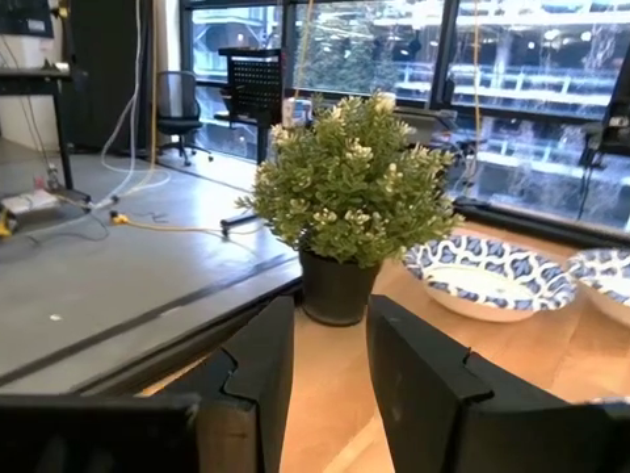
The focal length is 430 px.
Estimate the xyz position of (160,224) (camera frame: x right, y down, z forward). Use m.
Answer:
(-1.038, -0.083, 2.805)

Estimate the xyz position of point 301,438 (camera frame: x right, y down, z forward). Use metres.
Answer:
(-0.010, 0.139, 0.290)

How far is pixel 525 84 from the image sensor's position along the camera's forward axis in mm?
2724

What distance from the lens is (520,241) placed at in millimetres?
703

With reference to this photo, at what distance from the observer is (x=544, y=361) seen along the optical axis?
0.401 metres

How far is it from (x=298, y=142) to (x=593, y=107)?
2.867 metres

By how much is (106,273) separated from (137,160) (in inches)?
85.39

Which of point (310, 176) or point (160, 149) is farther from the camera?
point (160, 149)

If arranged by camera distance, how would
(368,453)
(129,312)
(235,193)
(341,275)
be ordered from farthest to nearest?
(235,193) → (129,312) → (341,275) → (368,453)

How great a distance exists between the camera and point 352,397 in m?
0.334

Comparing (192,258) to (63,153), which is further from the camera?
(63,153)

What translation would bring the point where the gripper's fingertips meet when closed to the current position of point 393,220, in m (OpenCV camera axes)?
(0.056, -0.033, 0.227)

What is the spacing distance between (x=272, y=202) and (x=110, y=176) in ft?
12.654

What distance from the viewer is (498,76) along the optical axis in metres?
2.789

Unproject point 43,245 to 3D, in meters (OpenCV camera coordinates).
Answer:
(-1.602, 0.051, 2.416)

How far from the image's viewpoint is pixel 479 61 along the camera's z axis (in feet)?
9.222

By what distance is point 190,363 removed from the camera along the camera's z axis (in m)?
0.352

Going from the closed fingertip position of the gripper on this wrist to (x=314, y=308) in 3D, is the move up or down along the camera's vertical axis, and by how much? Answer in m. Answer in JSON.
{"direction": "down", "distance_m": 0.049}

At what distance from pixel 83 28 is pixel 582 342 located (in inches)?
167.75

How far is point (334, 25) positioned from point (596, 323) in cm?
330.0

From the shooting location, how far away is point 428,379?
0.224 feet

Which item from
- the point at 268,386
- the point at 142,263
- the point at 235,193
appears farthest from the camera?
the point at 235,193

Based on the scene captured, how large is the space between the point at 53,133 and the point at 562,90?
3761mm

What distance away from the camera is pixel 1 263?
218.0 centimetres

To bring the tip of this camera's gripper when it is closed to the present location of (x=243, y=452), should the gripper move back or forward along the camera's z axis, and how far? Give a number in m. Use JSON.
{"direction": "back", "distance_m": 0.061}

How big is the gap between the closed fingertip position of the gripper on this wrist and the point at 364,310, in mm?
316

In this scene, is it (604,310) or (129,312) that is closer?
(604,310)
